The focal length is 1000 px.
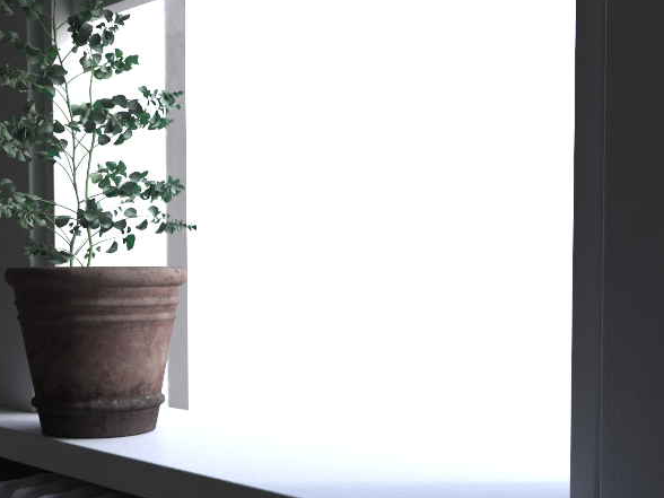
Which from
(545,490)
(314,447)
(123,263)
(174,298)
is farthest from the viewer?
(123,263)

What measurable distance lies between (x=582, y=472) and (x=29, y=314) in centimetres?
114

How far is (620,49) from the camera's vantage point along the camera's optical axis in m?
1.28

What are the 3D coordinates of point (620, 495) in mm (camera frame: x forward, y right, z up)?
(1265, 366, -313)

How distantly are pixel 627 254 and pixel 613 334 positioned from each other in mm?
103

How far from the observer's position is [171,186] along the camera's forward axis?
200cm

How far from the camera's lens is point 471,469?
1674 millimetres

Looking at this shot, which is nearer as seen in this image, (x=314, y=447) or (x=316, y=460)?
(x=316, y=460)

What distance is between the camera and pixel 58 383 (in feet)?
6.42

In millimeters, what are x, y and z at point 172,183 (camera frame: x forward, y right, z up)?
(2005, -320, 130)

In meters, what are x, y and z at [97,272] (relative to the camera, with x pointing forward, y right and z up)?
(1.91, -0.45, -0.05)

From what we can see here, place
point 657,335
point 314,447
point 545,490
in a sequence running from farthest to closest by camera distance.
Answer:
point 314,447, point 545,490, point 657,335

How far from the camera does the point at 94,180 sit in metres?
2.19

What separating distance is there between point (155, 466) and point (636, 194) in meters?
0.93

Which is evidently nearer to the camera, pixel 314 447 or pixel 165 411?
pixel 314 447

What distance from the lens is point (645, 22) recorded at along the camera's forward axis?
1.26m

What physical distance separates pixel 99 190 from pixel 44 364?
0.66 metres

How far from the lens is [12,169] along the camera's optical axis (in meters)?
2.40

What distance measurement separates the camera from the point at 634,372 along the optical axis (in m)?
1.26

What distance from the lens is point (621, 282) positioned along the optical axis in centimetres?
127

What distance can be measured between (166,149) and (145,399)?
86 centimetres

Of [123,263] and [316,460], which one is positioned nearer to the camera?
[316,460]

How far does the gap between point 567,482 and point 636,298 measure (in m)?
0.44
